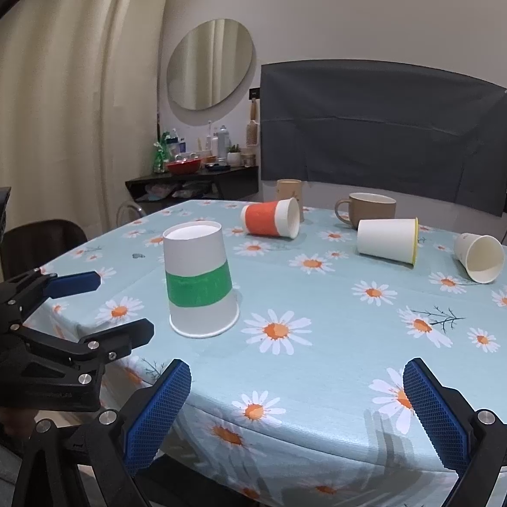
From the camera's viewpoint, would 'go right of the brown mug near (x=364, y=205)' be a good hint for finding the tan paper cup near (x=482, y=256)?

Yes.

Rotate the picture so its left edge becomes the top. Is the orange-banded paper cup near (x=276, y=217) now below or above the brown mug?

Above.

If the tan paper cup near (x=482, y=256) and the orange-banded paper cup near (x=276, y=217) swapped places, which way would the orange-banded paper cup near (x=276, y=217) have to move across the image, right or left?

Right.

